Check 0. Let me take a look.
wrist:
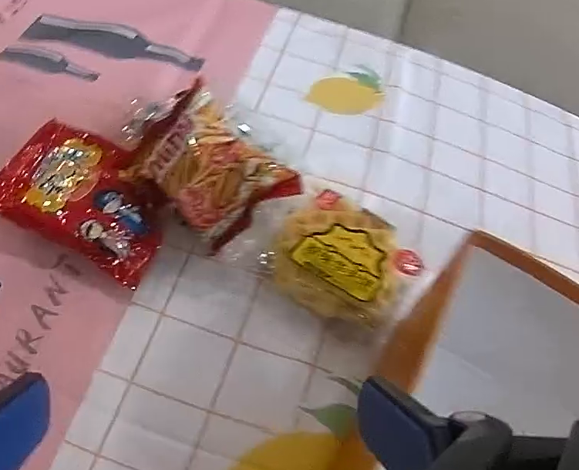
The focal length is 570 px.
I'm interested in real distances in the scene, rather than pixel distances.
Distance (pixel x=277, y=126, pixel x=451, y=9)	323 mm.
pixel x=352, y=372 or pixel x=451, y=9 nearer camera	Pixel x=352, y=372.
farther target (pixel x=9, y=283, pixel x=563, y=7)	Pixel x=563, y=7.
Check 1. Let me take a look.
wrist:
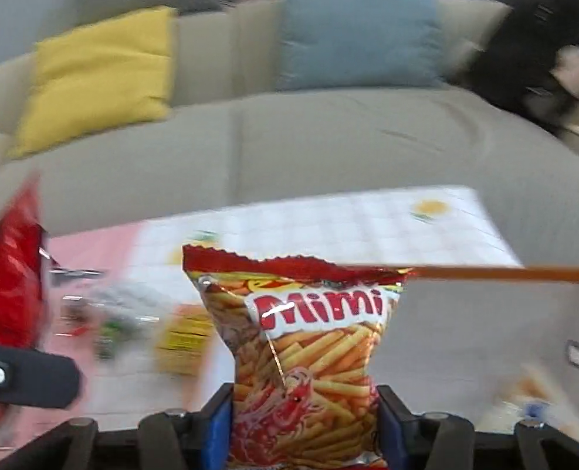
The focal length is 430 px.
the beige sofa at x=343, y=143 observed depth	809 mm.
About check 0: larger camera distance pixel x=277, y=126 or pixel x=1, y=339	Pixel x=277, y=126.
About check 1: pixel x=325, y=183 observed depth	709 mm.
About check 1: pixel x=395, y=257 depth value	522 mm.
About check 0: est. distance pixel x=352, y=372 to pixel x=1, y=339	217 mm.
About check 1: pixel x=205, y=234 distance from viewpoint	606 mm.
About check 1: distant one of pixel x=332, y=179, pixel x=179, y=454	Pixel x=332, y=179.
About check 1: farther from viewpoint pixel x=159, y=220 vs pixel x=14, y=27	Pixel x=14, y=27.
